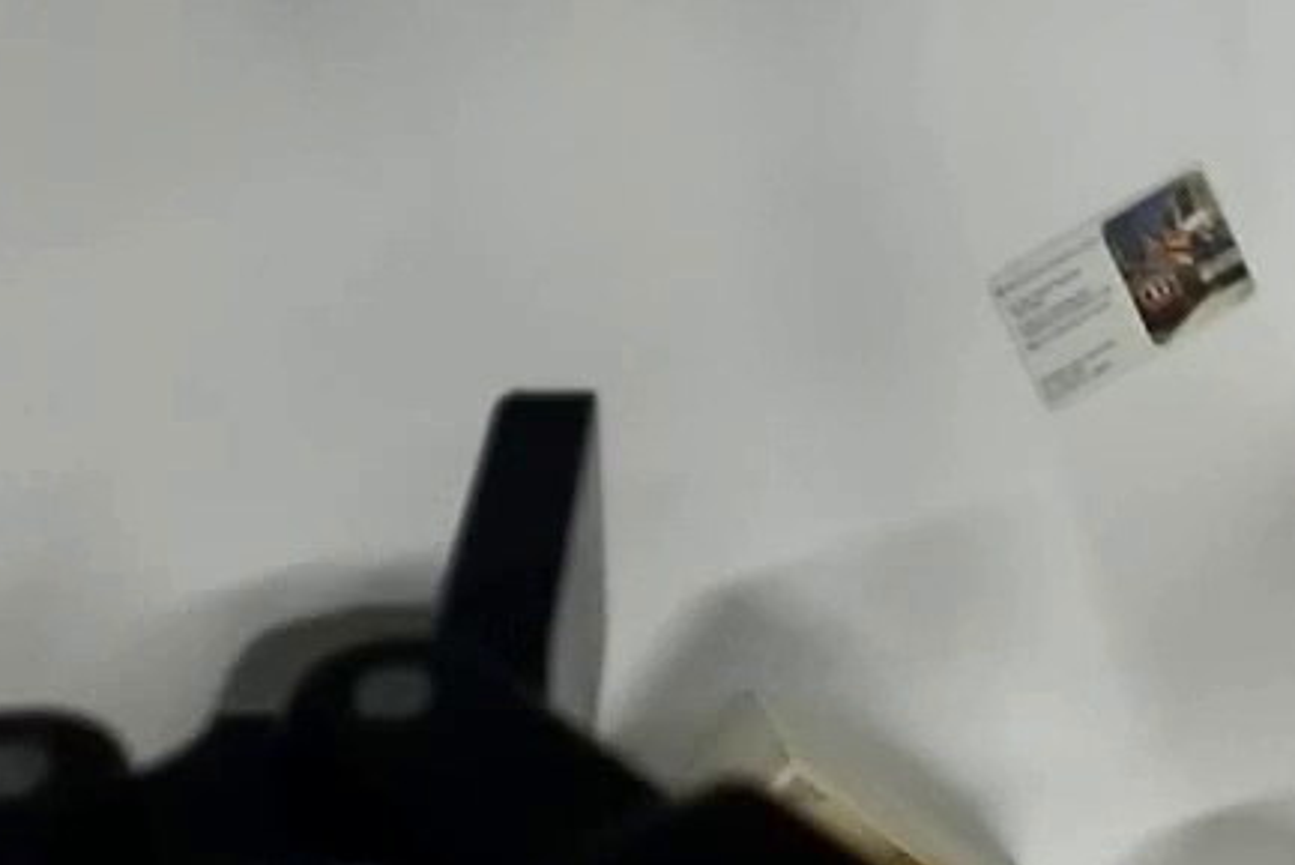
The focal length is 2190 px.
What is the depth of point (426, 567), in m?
0.71
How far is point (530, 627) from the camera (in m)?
0.13
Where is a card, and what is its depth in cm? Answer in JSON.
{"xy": [1132, 282], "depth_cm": 73.8}
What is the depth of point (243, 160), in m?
0.67
